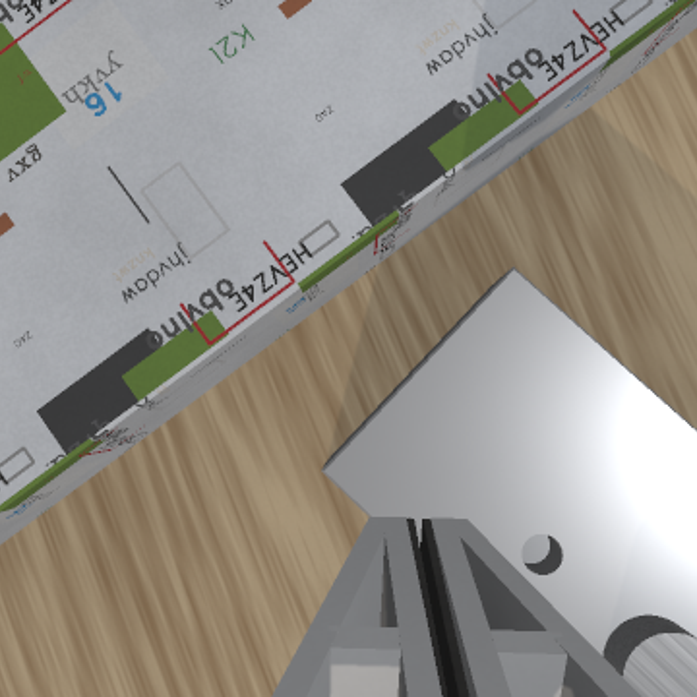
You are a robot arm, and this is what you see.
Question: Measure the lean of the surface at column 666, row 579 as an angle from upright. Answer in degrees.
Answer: 90°

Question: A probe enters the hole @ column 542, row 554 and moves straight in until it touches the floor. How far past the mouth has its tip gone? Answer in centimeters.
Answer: 1cm

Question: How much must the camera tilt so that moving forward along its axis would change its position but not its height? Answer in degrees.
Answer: 86°

